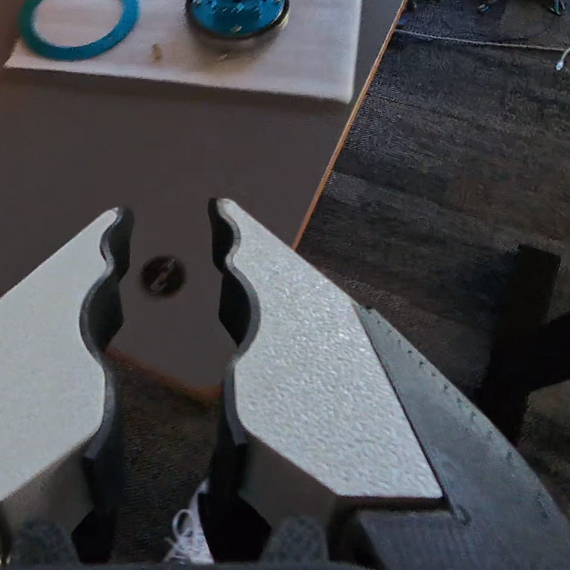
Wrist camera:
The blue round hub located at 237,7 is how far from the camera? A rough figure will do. Close to 43 cm.
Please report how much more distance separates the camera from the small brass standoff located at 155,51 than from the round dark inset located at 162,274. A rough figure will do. The gap is 7 cm.
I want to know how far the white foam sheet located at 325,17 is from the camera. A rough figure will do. Maybe 46 cm.
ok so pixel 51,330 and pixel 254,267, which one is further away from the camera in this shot My answer is pixel 254,267.
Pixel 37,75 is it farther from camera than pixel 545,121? no
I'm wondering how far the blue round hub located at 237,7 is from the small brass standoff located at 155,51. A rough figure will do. Best guess: 8 cm.
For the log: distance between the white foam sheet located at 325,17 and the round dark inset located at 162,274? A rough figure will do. My estimate is 29 cm.
